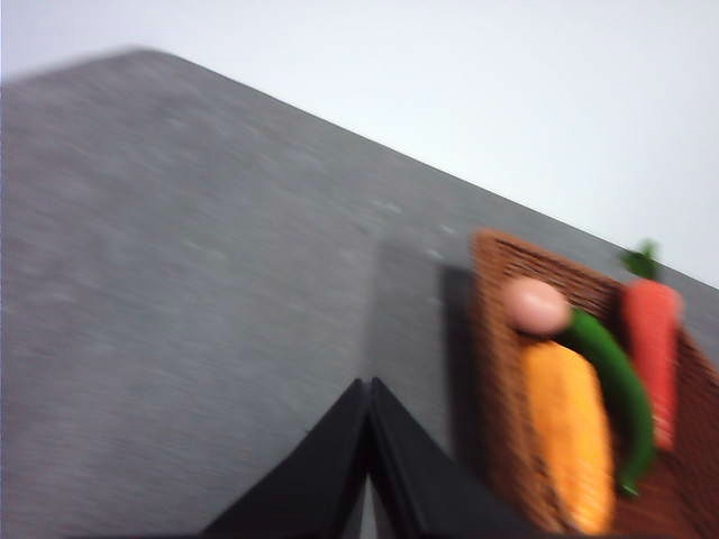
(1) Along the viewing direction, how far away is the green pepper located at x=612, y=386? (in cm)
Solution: About 36.7 centimeters
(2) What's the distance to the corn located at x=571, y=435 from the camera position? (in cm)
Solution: About 26.4 centimeters
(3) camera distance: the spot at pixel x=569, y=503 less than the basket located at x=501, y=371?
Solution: Yes
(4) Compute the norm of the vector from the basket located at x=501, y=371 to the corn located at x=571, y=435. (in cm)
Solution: About 4.6 centimeters
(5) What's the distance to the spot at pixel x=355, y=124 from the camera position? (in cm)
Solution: About 70.6 centimeters
